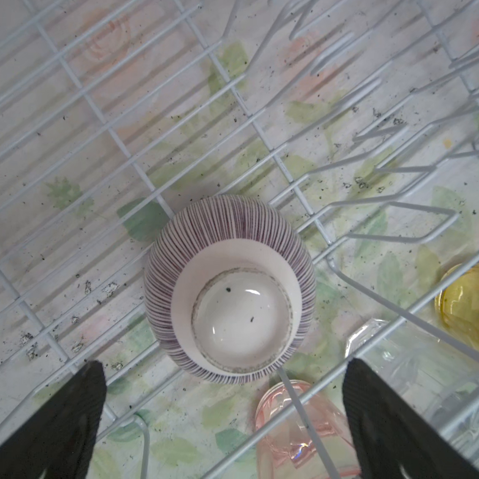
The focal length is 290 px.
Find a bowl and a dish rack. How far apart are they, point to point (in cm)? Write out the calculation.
Bowl: at (229, 277), depth ≈ 13.5 cm
Dish rack: at (443, 74), depth ≈ 22.9 cm
Gap in the image plane ≈ 21.9 cm
Depth gap = 22.9 - 13.5 = 9.4 cm
Straight-line distance = √(gap in the image plane² + depth gap²) = √(21.9² + 9.4²) = 23.8 cm
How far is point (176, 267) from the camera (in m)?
0.150
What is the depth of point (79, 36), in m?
0.203
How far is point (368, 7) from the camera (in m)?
0.221
